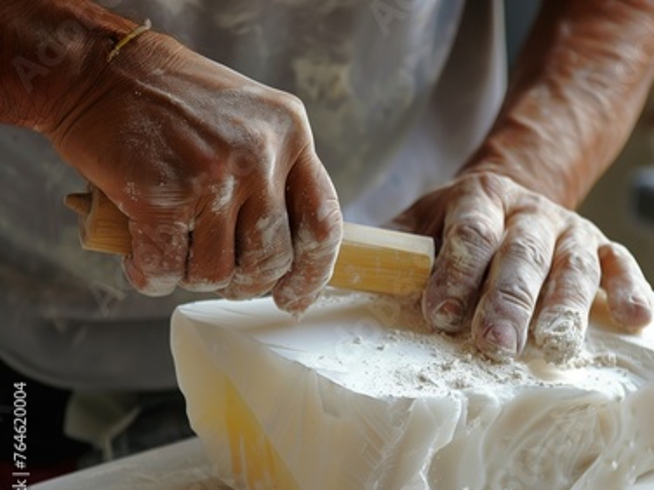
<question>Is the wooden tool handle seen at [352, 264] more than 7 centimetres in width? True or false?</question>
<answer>false</answer>
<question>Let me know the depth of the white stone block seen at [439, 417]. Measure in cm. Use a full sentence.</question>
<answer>The depth of the white stone block seen at [439, 417] is 76.1 centimetres.</answer>
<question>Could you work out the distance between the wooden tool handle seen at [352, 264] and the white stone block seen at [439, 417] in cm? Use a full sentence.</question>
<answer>Taking depth into account, the wooden tool handle seen at [352, 264] and the white stone block seen at [439, 417] are 8.5 centimetres apart.</answer>
